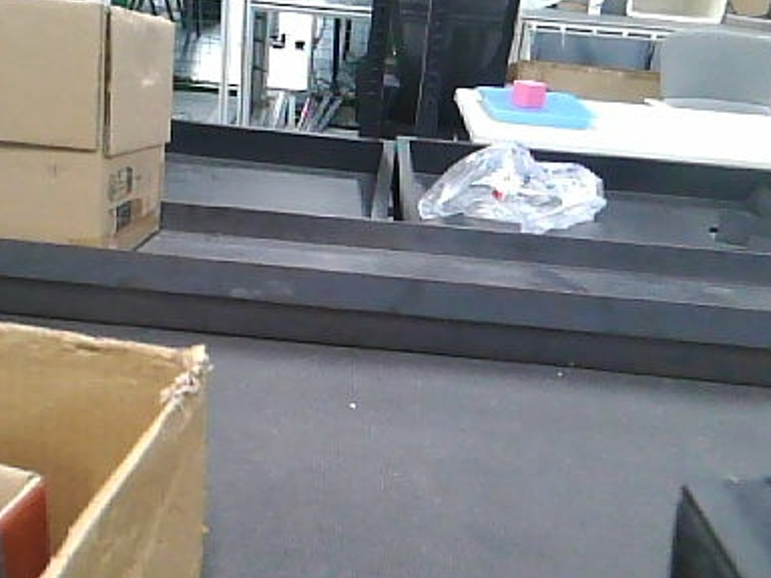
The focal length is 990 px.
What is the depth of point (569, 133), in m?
2.164
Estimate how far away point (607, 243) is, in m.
1.174
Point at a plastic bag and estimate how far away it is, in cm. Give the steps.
Pixel: (500, 183)
Endpoints: (440, 177), (603, 197)
Size in pixels = √((603 − 440)² + (197 − 177)²) = 164 px
Actual size ≈ 27.4 cm
Distance from the camera = focal length × actual size / size in pixels = 990 × 27.4 / 164 = 165.4 cm
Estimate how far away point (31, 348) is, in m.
0.479
